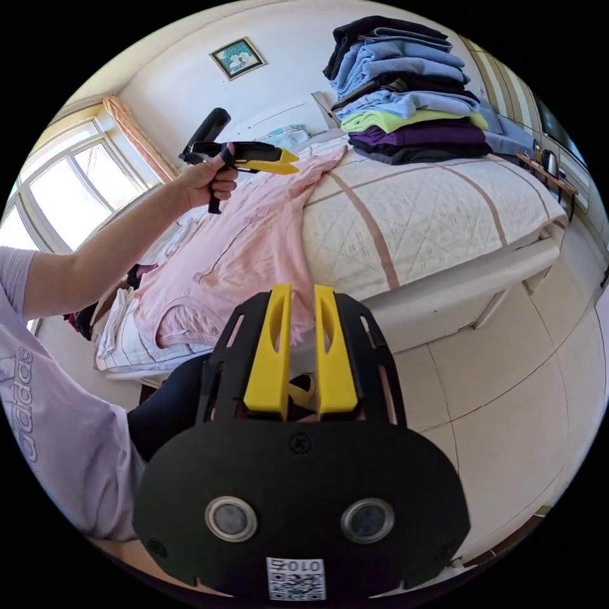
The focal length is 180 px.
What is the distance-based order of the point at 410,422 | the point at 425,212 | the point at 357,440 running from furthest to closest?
1. the point at 410,422
2. the point at 425,212
3. the point at 357,440

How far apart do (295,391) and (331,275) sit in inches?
20.90

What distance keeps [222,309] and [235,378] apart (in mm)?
202

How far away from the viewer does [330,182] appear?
27.1 cm

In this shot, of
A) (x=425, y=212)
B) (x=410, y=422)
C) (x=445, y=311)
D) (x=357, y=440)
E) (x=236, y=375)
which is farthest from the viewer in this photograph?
(x=410, y=422)

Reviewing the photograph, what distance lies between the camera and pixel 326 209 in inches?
8.84

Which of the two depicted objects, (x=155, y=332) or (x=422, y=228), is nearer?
(x=422, y=228)

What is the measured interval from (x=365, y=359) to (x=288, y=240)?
0.180 m

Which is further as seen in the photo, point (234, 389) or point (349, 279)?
point (349, 279)

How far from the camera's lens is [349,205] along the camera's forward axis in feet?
0.689

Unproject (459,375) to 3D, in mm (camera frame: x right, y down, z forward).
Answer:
(548, 227, 462)

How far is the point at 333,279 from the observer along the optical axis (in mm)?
206

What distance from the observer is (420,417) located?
1.494 ft

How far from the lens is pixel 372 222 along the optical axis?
18.5 centimetres

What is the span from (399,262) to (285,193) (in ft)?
0.907

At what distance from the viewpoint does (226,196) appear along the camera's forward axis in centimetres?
24.9

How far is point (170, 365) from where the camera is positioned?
34.3cm

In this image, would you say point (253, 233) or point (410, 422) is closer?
point (253, 233)

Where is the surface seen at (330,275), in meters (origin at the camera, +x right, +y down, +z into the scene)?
(0.029, -0.042, 0.205)

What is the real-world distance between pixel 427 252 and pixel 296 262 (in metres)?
0.153

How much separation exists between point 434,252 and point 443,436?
23.75 inches

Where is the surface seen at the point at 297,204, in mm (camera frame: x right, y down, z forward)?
(-12, -160, 239)

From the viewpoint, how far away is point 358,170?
27.1 cm
